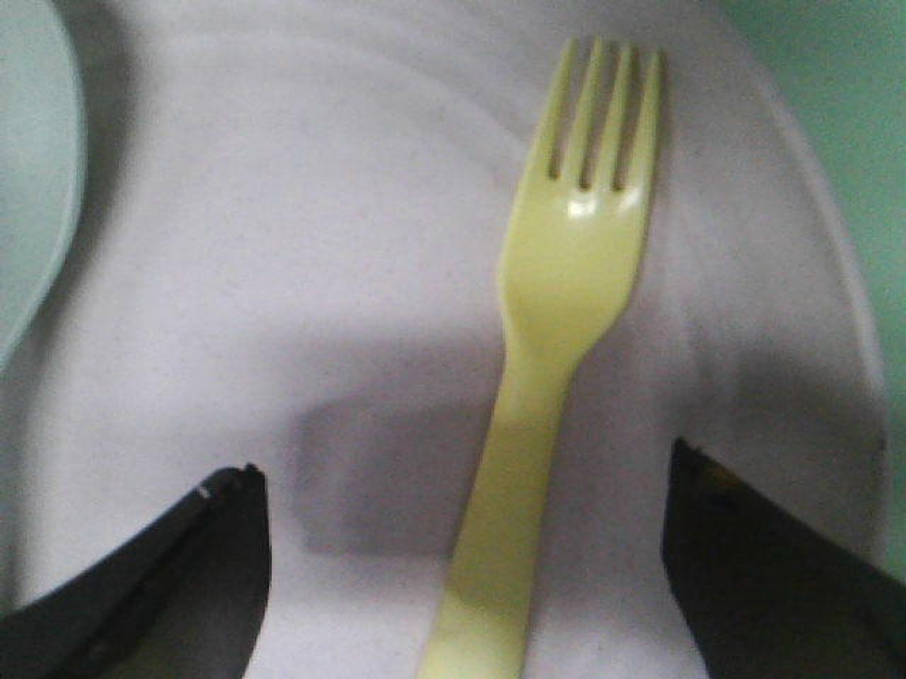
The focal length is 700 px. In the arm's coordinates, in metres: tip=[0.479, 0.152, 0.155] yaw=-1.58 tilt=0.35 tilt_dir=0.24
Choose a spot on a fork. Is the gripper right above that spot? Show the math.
Fork: pixel (574, 244)
Where the gripper would land: (474, 486)
Error right in the picture ≈ 0.021 m
Error up in the picture ≈ 0.046 m
Picture right, in the arm's axes = (cos(yaw), sin(yaw)) = (cos(-1.58), sin(-1.58)) = (-0.009, -1.000)
Picture up, in the arm's axes = (-sin(yaw), cos(yaw)) = (1.000, -0.009)
Move = error right · picture right + error up · picture up = 0.021 · (-0.009, -1.000) + 0.046 · (1.000, -0.009) = (0.046, -0.021) m
Goal = tip + move = (0.479, 0.152) + (0.046, -0.021) = (0.525, 0.131) m
Length of the move = √(0.046² + (-0.021)²) = 0.051 m
Lined up (within 0.02 m)? 0.051 ≥ 0.02, so no
